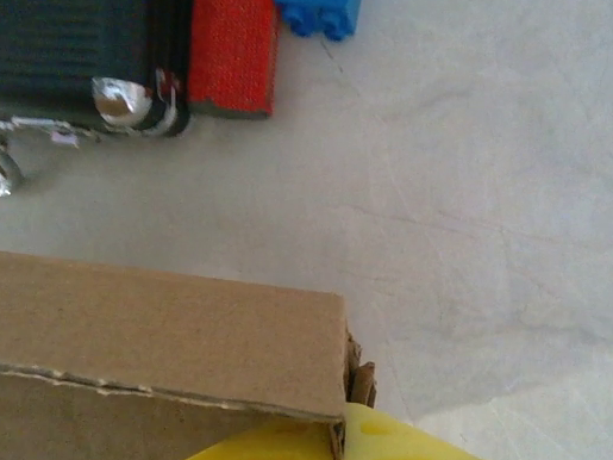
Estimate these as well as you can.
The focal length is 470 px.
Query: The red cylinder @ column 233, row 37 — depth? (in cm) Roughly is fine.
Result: approx. 20 centimetres
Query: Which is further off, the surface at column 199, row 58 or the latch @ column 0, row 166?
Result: the latch @ column 0, row 166
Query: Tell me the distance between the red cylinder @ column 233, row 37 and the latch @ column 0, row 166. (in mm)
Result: approx. 143 millimetres
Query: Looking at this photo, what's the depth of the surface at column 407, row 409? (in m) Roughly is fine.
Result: approx. 0.23 metres
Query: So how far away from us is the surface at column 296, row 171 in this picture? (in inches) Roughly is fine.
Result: approx. 9 inches
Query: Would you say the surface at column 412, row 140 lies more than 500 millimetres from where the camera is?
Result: no
